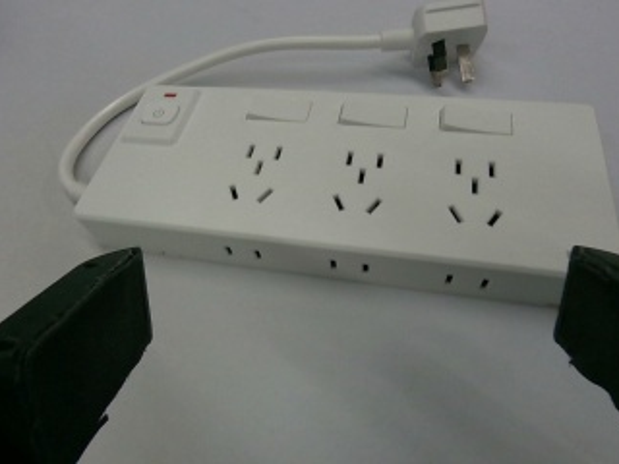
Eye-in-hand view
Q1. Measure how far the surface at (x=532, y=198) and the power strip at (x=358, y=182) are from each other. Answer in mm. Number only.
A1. 67

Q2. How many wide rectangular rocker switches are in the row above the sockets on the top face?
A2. Three

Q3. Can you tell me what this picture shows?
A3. A white multi-outlet extension unit with its cord and plug lies on a pale surface, with dark gripper fingers at the left and right edges.

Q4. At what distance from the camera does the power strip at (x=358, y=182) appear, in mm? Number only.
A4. 175

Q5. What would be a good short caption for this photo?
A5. White power strip between gripper fingers

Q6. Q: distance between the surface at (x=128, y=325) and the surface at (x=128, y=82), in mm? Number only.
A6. 232

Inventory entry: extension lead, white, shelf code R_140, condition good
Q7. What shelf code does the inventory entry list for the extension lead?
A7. R_140

